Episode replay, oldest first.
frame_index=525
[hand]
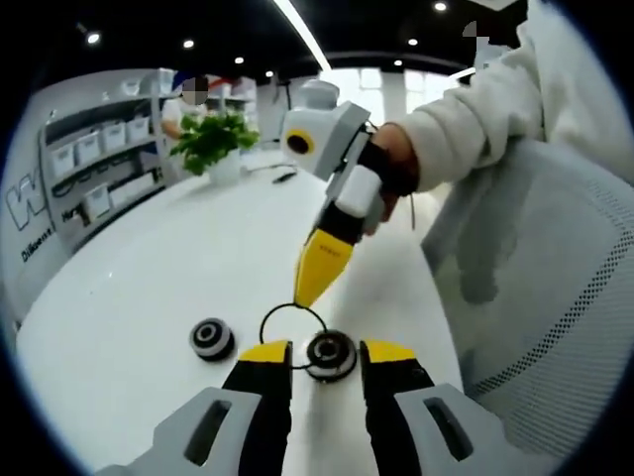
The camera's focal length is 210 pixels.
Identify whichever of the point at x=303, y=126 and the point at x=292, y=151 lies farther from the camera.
the point at x=292, y=151
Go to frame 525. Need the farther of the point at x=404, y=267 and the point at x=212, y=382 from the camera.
the point at x=404, y=267
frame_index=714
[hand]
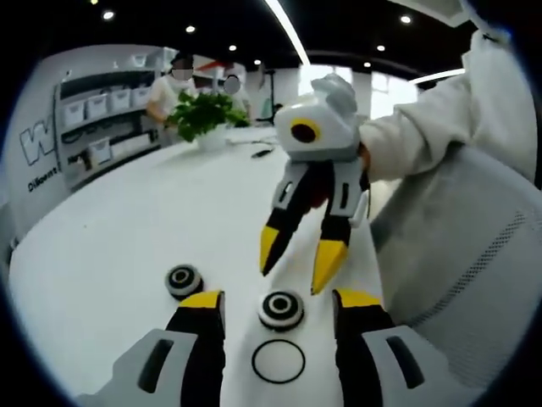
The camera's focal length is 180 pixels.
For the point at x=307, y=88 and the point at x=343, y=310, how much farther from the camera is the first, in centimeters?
420.0 cm
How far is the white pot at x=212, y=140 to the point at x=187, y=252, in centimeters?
65.3 cm
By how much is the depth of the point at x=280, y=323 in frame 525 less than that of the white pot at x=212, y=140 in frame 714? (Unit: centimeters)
54.8 cm
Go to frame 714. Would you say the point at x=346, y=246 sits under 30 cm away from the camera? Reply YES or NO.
YES
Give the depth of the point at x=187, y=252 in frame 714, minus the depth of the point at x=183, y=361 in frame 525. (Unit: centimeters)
7.7 cm
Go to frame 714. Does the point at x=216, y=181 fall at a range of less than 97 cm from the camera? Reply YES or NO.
YES
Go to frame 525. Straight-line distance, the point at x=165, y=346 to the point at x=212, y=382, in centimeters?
7.7 cm
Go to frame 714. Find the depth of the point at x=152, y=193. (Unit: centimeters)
39.4 cm
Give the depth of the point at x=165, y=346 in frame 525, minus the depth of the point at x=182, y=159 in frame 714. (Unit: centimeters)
-53.5 cm
